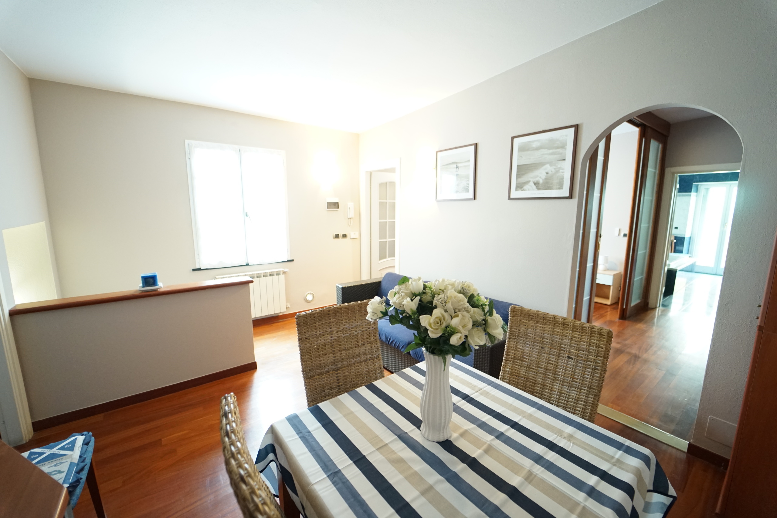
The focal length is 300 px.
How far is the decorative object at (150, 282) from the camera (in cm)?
242.8
